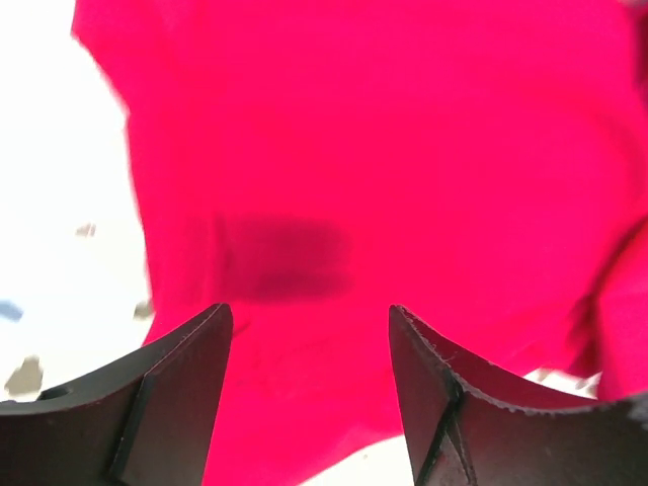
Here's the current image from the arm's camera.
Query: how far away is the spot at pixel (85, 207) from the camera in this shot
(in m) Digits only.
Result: 0.166
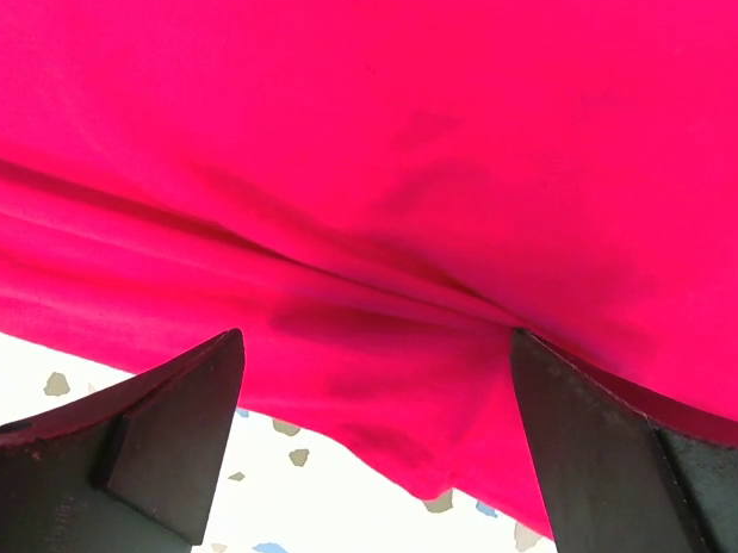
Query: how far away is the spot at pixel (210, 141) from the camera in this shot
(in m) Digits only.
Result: 0.148
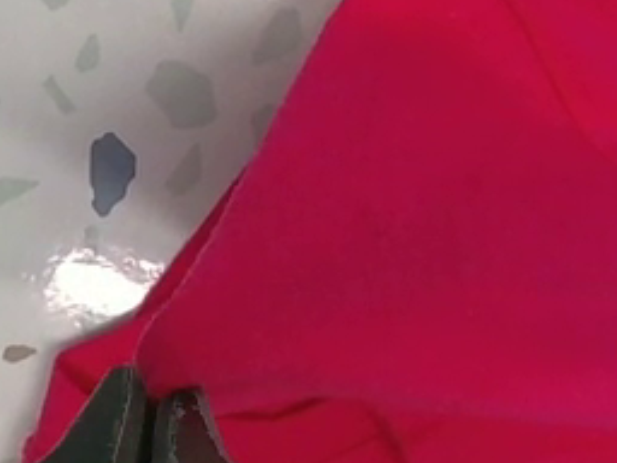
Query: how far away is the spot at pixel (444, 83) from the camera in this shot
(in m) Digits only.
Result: 0.249
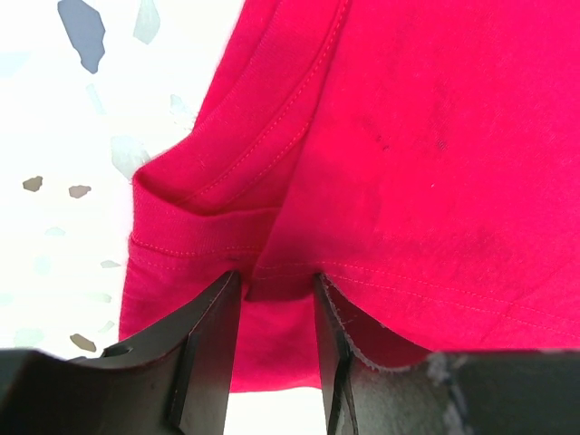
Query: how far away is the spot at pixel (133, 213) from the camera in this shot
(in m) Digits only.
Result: 0.138
